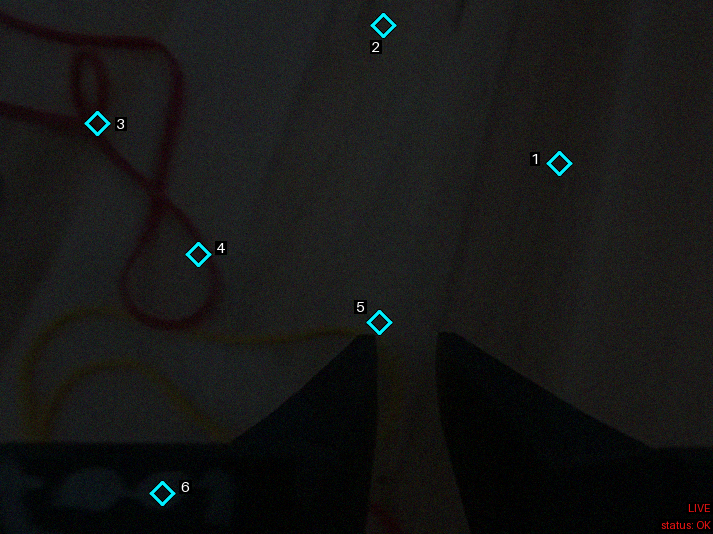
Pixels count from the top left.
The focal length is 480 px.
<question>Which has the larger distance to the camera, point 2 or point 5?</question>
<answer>point 2</answer>
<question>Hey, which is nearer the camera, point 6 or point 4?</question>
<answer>point 6</answer>
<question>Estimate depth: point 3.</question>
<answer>133 millimeters</answer>
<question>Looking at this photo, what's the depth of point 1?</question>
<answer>131 millimeters</answer>
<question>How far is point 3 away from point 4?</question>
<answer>48 millimeters</answer>
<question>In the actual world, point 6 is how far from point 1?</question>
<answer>126 millimeters</answer>
